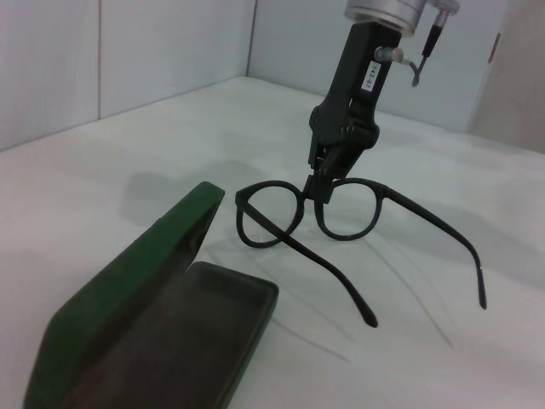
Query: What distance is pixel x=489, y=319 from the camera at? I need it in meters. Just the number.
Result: 0.388
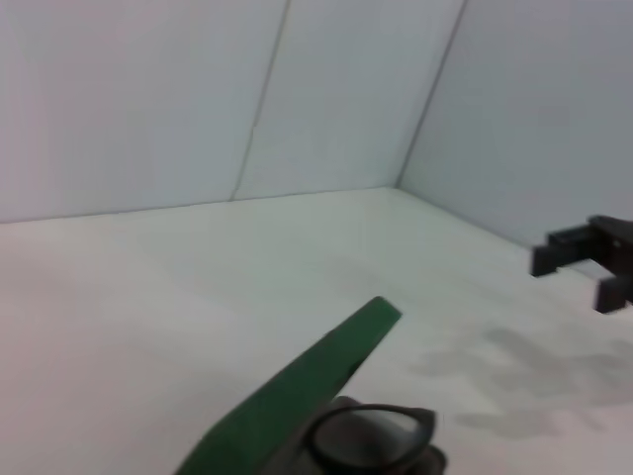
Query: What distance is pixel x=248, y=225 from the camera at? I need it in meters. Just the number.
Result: 0.578
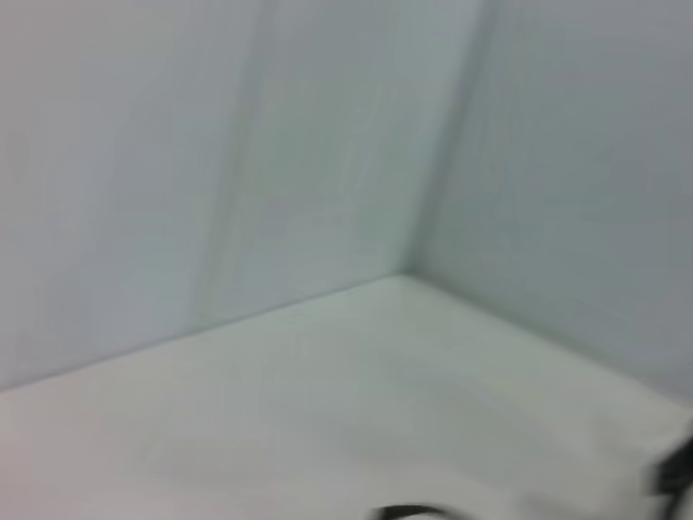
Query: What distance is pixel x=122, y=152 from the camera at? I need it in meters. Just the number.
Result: 0.571
